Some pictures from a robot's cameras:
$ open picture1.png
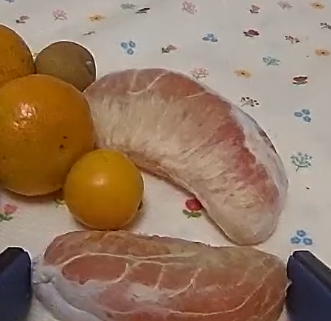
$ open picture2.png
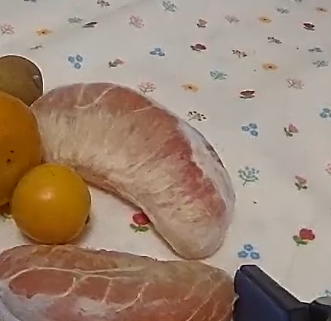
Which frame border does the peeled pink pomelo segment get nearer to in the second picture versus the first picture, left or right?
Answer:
Left.
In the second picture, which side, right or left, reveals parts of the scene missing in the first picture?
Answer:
Right.
